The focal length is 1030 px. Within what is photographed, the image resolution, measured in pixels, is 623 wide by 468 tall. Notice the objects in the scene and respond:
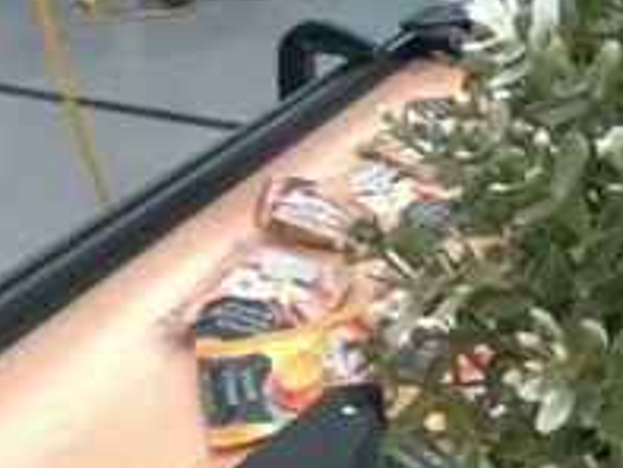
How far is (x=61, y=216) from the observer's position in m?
2.646

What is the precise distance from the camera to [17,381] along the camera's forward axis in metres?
0.425

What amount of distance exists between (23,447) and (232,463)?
0.256 feet

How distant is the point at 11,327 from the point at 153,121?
280.6cm

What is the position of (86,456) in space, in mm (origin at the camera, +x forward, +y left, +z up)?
(378, 80, -80)

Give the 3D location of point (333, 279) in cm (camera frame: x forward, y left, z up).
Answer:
(47.9, -1.1, -2.1)

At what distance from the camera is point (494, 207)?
0.184 m

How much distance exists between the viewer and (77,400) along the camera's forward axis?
0.412 m

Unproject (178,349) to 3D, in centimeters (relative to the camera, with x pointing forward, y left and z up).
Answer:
(44.1, 5.5, -4.9)

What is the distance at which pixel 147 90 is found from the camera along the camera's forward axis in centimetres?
344.2

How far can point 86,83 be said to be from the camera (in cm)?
352.1

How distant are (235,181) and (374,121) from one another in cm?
12.6

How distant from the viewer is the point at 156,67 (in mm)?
3645

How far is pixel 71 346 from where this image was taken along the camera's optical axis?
0.445 m

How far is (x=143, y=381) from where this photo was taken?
1.379ft
